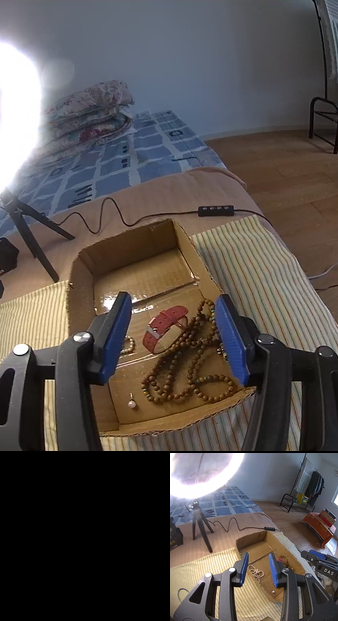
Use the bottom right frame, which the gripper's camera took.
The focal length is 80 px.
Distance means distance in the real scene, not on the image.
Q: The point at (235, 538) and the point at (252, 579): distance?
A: ~20.9 centimetres
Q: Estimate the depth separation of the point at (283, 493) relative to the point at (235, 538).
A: ~142.0 centimetres
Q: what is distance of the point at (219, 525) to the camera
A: ~41.3 centimetres
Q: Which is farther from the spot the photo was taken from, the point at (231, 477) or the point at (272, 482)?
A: the point at (272, 482)
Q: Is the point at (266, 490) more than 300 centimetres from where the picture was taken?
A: no
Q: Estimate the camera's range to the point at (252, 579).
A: ~25.2 centimetres
